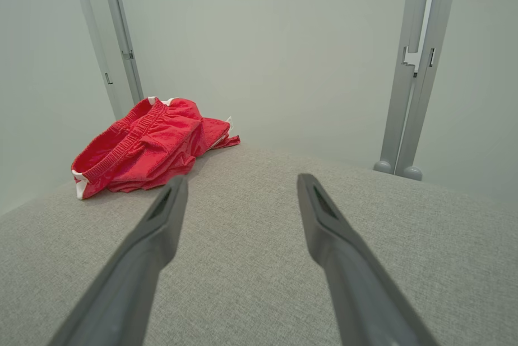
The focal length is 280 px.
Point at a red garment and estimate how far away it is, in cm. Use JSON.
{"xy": [146, 149], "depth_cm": 38.8}
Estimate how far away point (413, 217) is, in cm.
30.1
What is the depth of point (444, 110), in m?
0.562
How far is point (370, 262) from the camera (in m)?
0.069
